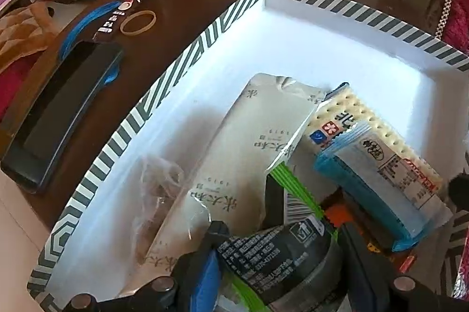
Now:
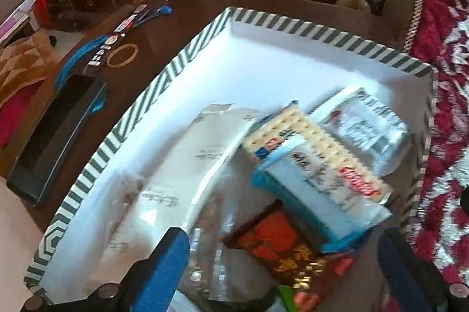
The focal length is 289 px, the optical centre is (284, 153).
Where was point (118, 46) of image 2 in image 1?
[133, 12]
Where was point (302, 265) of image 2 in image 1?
hidden
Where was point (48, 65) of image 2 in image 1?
[46, 35]
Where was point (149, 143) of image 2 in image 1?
[176, 121]
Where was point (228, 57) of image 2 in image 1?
[263, 31]
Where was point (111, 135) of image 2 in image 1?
[135, 111]
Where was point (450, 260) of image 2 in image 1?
out of view
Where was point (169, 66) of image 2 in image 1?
[203, 35]
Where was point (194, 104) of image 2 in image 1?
[227, 80]
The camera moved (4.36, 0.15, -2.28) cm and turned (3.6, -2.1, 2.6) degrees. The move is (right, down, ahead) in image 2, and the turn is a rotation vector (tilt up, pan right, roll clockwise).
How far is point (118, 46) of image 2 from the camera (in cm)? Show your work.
Same point in image 1: (133, 12)
Lens distortion: too large to triangulate
Depth by eye ≈ 30.6 cm
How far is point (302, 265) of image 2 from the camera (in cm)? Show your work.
Same point in image 1: hidden, so can't triangulate
Depth by eye ≈ 15.7 cm
